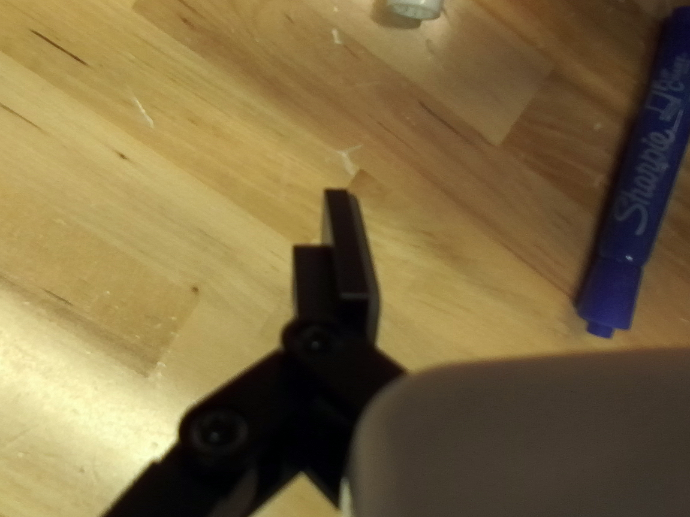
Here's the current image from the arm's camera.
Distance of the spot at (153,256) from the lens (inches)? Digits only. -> 8.6
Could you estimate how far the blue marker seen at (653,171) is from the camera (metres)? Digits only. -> 0.238
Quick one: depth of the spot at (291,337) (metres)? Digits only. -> 0.103
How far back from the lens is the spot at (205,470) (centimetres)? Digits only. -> 8.9
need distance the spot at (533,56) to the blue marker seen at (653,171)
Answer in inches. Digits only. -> 2.3
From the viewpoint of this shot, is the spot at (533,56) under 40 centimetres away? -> yes
